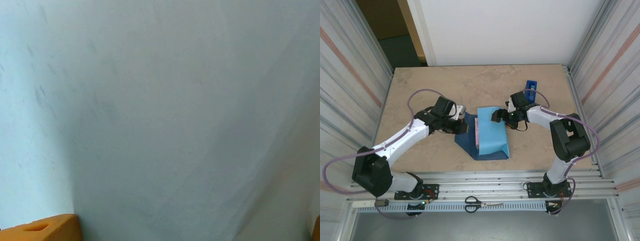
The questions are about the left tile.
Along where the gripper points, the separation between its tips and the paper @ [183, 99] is 1.1 cm.
